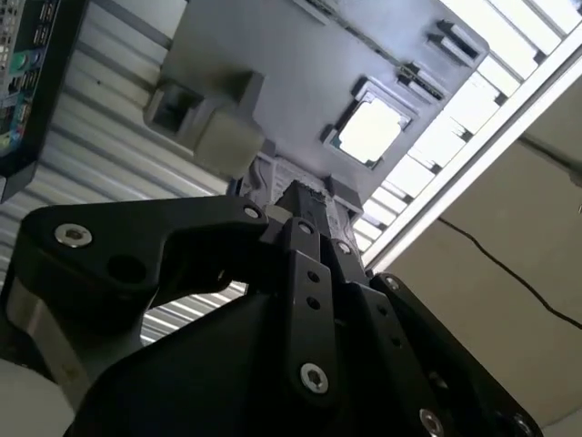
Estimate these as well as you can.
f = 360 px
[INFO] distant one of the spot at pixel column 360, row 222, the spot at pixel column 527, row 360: The spot at pixel column 527, row 360
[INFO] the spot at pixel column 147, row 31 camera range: 0.280 m
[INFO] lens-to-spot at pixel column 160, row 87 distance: 0.297 m
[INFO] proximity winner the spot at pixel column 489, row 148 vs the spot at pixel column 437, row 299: The spot at pixel column 489, row 148
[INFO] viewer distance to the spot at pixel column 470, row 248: 1.263 m
